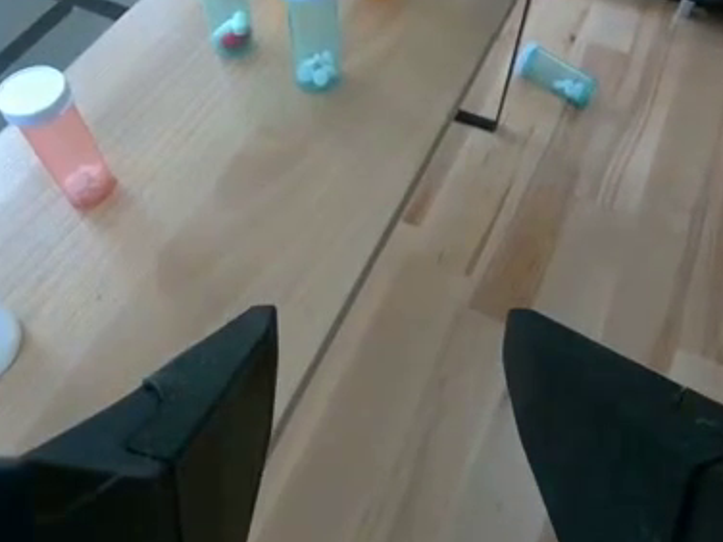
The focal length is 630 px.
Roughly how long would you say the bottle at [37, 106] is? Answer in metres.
0.065 m
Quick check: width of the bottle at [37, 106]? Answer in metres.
0.024 m
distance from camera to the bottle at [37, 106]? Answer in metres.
0.231 m
